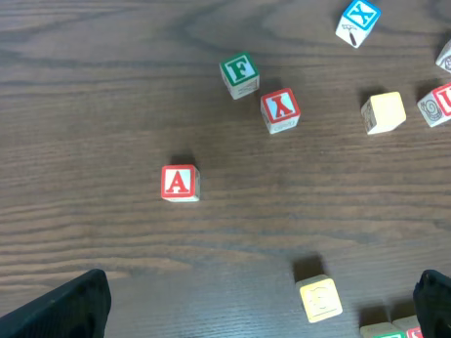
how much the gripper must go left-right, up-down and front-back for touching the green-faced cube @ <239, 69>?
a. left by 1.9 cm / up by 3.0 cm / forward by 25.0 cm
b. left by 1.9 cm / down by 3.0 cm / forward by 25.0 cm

a

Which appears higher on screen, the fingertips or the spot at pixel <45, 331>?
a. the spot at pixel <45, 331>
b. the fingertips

b

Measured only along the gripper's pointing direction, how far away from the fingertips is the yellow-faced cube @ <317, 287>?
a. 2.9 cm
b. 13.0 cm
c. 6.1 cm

b

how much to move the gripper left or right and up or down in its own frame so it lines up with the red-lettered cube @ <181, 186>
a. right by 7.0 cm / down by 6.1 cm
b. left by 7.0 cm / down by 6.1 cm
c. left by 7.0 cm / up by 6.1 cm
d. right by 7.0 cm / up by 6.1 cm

b

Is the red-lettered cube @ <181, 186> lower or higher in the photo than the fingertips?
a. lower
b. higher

b

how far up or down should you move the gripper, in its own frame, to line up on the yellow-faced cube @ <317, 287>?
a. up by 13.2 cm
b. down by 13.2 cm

b

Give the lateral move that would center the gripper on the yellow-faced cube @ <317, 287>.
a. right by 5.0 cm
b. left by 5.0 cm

a

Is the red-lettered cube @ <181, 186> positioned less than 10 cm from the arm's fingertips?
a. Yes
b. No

b

